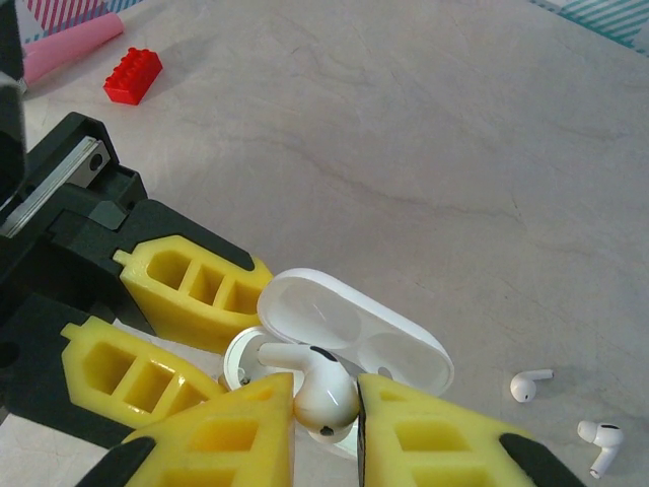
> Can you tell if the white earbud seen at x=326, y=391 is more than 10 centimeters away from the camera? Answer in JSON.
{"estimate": false}
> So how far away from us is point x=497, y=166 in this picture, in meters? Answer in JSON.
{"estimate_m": 0.358}
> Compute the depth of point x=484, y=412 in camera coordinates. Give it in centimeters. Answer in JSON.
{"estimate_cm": 26.1}
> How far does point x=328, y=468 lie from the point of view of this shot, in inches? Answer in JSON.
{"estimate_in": 9.9}
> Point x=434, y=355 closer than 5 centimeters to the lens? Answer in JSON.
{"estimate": false}
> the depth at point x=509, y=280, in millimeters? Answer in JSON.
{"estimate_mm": 305}
